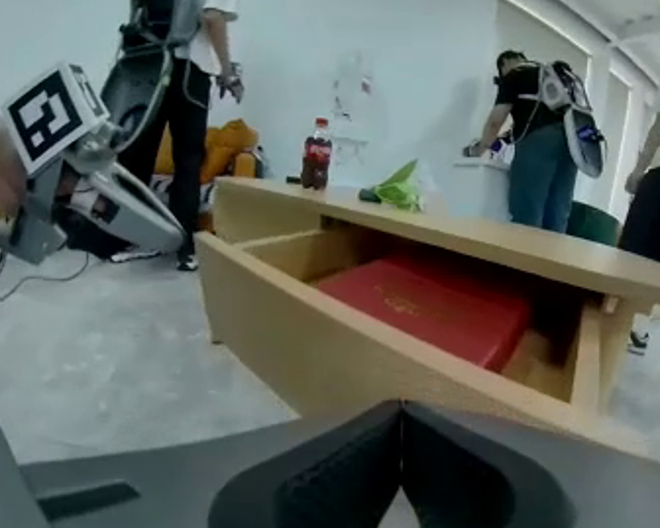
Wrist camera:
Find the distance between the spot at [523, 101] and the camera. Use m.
Roughly 1.48 meters.
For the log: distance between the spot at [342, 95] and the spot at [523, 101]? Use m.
Roughly 1.17 meters.
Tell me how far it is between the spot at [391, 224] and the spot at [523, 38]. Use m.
Roughly 3.27 meters.
